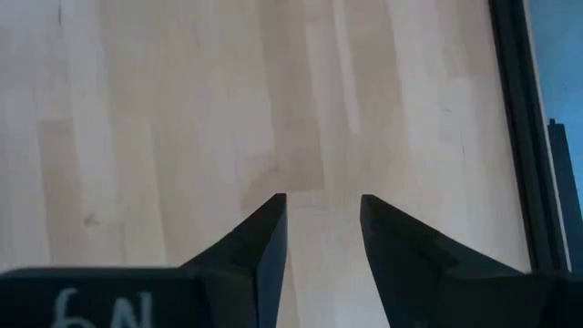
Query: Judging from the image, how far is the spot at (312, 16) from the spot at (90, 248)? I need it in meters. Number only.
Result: 0.361
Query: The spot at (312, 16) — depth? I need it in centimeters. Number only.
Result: 32.5
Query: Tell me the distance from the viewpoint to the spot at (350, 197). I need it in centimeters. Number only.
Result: 31.5
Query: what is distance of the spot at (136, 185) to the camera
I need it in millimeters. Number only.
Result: 333
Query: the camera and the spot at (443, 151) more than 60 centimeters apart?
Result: no
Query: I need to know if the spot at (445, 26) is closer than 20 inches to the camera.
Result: yes
